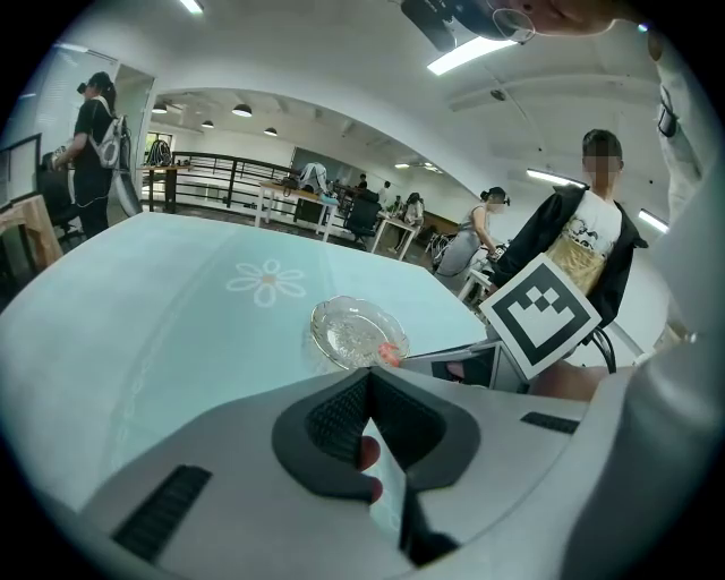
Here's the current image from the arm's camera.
Input: At which pixel can you see a plate, and how far away, in cm? Don't guess: give 'skip' if it isn't shown.
Output: (347,327), 28.0 centimeters
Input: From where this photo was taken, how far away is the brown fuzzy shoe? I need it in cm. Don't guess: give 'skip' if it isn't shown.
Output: skip
